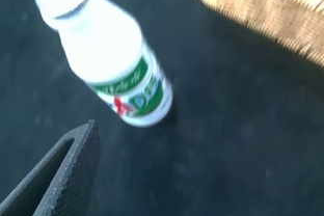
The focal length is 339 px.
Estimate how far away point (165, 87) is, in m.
0.275
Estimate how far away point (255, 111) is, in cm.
29.2
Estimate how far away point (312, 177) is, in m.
0.269
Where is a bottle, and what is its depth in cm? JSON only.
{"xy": [106, 57], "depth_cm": 20.8}
